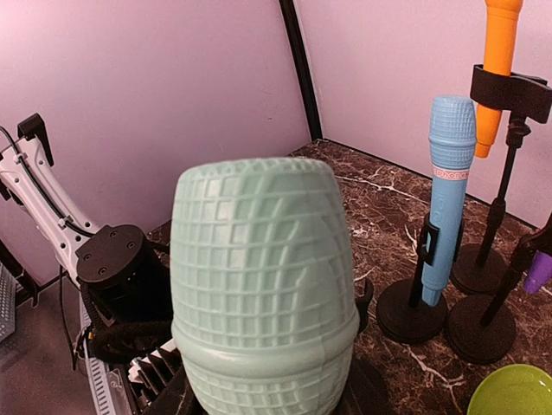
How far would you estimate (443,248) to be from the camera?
0.260m

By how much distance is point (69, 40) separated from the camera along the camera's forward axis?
0.482m

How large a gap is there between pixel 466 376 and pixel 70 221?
506 mm

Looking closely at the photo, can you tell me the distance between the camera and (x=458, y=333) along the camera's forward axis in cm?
33.6

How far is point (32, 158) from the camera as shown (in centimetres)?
23.7

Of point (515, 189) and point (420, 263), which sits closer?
point (420, 263)

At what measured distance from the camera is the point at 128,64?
1.933ft

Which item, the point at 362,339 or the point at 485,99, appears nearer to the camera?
the point at 485,99

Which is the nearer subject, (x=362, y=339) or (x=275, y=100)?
(x=362, y=339)

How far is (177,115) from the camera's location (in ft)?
2.345

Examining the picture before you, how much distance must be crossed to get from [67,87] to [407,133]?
0.821 meters

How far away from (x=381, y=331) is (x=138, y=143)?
0.676 m

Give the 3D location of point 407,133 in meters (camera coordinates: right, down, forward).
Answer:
(0.325, -0.180, 0.665)

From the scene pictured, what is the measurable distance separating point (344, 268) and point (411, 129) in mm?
695

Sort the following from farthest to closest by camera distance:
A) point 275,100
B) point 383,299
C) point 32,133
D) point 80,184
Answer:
point 275,100 → point 80,184 → point 383,299 → point 32,133

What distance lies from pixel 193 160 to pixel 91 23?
1.503 feet

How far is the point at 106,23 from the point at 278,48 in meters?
0.487

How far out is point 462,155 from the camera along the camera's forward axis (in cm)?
21.3

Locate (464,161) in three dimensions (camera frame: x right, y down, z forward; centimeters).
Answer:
(16.0, -3.9, 21.6)

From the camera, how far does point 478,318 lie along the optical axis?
0.338 metres

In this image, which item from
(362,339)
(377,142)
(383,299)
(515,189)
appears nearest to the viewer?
(362,339)

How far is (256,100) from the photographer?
82.9 cm

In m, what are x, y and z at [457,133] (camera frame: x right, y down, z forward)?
(0.148, -0.060, 0.206)
